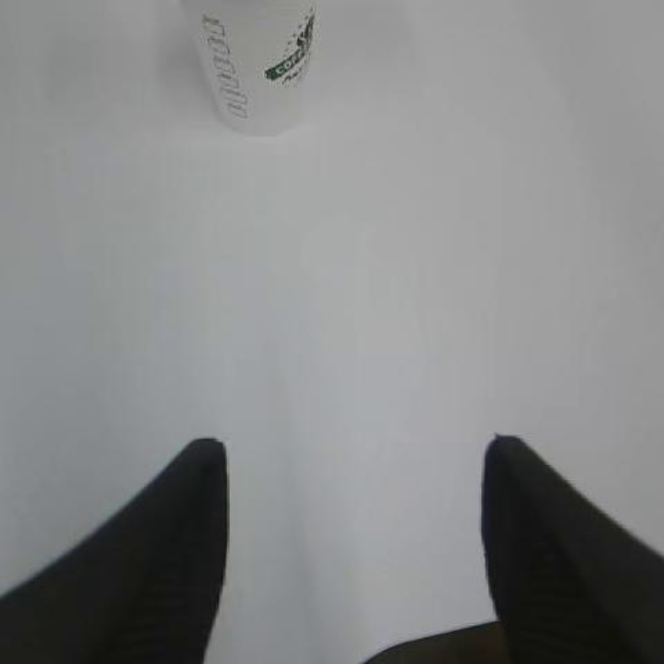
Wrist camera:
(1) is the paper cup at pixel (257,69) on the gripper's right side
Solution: No.
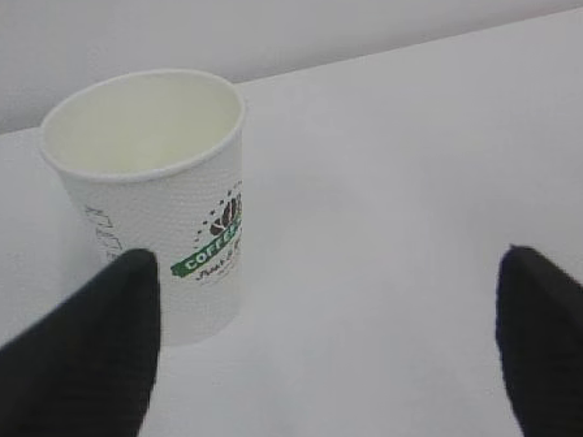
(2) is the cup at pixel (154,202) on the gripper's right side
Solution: No.
